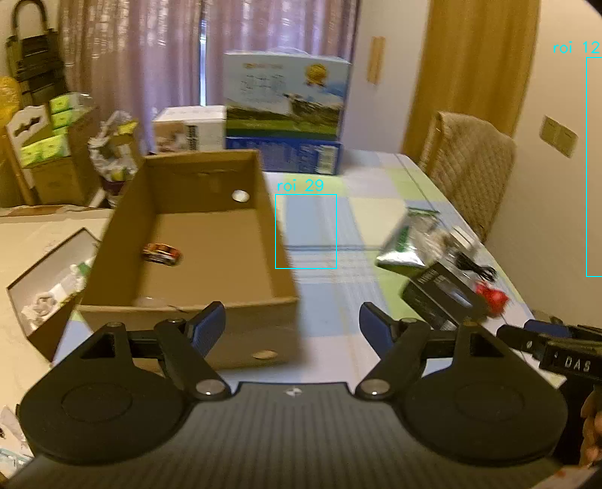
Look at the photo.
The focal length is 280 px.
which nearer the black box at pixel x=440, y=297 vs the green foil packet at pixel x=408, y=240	the black box
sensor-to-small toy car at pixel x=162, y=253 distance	41.5 centimetres
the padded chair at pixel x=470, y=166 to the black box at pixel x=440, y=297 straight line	73.4 centimetres
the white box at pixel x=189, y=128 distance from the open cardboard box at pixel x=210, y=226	27.6 centimetres
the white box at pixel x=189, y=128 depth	60.5 centimetres
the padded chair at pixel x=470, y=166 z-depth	84.6 centimetres
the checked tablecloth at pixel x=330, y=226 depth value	54.5 centimetres
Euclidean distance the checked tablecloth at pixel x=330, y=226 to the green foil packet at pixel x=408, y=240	15.3 centimetres
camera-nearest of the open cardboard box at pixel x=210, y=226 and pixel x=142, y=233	pixel x=142, y=233
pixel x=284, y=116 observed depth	60.3 centimetres
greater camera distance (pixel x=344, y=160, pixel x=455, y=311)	pixel x=344, y=160
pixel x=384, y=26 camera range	88.5 centimetres
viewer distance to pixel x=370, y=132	116.6 centimetres
